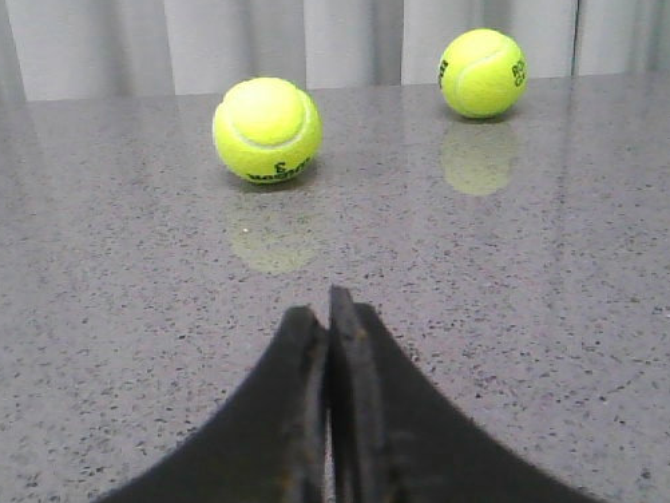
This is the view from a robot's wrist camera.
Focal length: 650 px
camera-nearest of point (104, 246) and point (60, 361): point (60, 361)
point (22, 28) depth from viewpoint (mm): 612
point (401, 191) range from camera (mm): 393
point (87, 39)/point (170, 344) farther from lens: point (87, 39)
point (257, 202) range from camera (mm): 392
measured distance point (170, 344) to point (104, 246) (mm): 107
